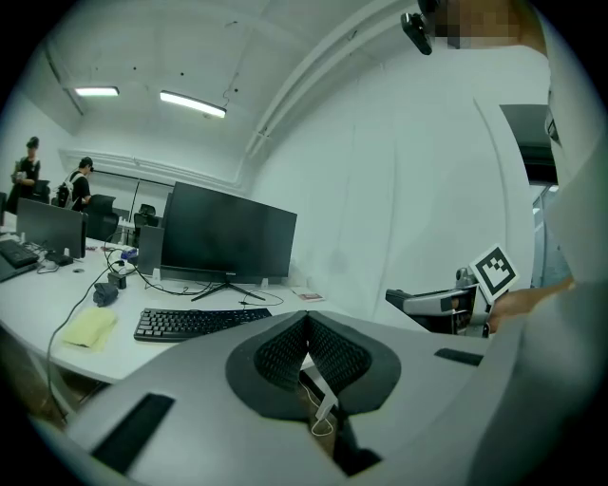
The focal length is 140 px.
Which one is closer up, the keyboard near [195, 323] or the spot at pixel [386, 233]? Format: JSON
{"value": "keyboard near [195, 323]"}
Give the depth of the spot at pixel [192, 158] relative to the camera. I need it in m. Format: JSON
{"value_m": 2.314}
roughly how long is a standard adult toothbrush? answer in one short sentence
a standard adult toothbrush is about 19 cm long.
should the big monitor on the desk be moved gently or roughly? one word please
gently
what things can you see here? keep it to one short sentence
there are monitors, a keyboard, a cloth and cables on a white desk, plus a black-and-white square marker, ceiling lights and a couple of people in the background.
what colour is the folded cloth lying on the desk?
pale yellow
